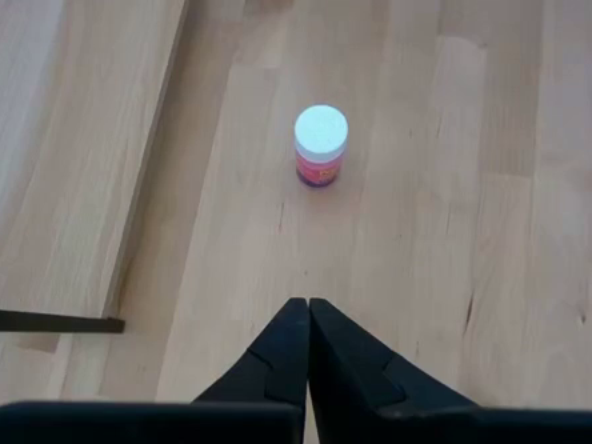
sideways and vertical correction to aim the gripper at the white cap located at (320, 144) (cm)?
2.8 cm to the right and 1.6 cm up

How far must I push the gripper forward so the fingertips line up with the white cap located at (320, 144) (cm)?
roughly 22.4 cm

